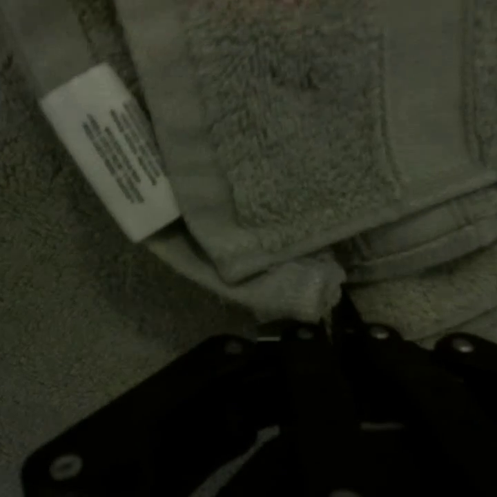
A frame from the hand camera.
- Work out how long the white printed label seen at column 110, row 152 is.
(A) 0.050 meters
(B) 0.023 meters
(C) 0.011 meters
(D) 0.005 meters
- A
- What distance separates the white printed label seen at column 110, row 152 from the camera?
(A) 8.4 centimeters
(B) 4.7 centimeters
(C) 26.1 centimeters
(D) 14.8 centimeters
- D
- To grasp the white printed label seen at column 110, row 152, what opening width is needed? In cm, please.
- 2.3 centimeters
